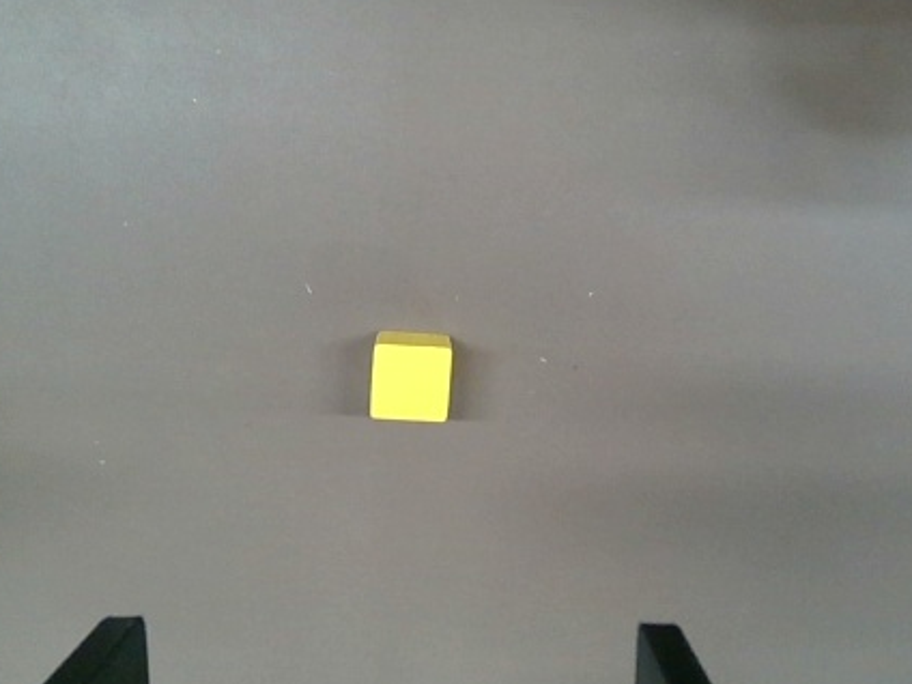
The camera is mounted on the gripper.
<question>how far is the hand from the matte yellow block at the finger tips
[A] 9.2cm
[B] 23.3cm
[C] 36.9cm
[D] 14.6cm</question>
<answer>C</answer>
